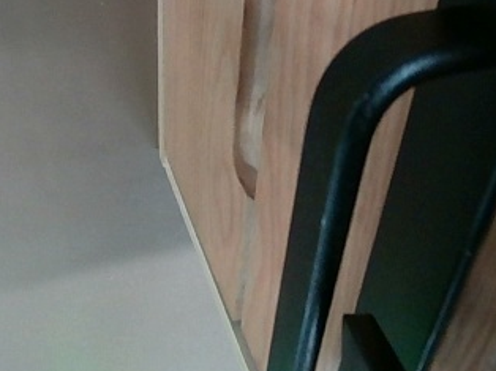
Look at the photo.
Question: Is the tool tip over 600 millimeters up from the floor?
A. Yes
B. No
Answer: B

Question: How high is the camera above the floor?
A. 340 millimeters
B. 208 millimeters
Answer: A

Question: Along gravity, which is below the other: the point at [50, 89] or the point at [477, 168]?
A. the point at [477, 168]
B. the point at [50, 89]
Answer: B

